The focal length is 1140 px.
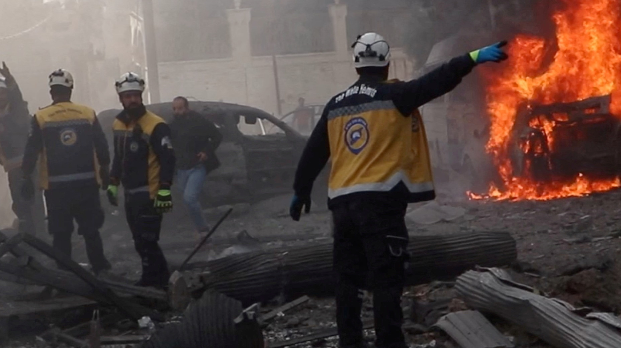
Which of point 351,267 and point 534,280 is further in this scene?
point 534,280

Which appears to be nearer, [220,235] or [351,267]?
[351,267]

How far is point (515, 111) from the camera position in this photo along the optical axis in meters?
18.1

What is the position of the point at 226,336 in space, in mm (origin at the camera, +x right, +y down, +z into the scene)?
(-410, 791, 5546)

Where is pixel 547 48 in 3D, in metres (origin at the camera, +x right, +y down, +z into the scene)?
(3.99, -2.11, 19.02)

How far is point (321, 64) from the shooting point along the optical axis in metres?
39.8

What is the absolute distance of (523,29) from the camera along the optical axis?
2149 centimetres

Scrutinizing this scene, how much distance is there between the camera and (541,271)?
855 centimetres

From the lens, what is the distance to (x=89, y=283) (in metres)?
7.85

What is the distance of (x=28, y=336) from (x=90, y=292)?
1.70 feet

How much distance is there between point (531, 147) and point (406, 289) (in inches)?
344

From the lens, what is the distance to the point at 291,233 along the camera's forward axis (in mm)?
13693

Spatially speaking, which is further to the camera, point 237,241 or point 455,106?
point 455,106

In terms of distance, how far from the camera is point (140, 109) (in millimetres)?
9161

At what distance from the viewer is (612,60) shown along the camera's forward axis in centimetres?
1847

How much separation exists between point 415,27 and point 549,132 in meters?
22.1

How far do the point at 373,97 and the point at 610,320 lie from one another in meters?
1.71

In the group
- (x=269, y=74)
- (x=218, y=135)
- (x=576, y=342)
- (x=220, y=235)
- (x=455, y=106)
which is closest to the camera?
(x=576, y=342)

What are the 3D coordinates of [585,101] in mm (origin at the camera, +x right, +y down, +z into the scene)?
(3887, -1023, 16007)

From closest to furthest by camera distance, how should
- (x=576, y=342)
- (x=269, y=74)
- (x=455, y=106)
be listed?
1. (x=576, y=342)
2. (x=455, y=106)
3. (x=269, y=74)

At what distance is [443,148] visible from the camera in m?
24.2

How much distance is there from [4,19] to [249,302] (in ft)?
73.9

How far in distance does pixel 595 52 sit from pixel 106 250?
9.11 meters
